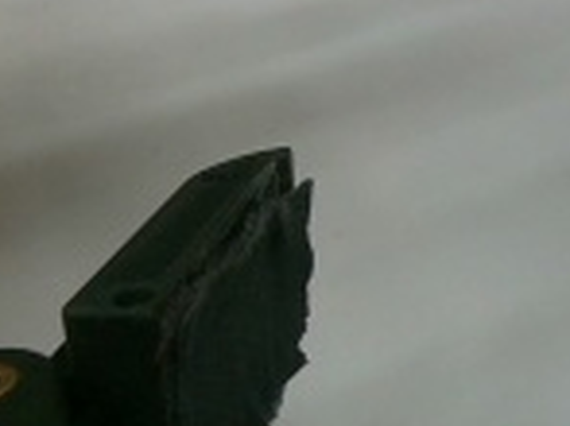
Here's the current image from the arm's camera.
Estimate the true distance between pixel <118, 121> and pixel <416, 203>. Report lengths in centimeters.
10.3
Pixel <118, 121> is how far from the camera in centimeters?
28.8
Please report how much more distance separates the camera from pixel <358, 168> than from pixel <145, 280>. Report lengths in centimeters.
17.8
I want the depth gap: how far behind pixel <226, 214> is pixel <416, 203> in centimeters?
15.3
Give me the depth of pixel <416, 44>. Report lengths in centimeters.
29.9
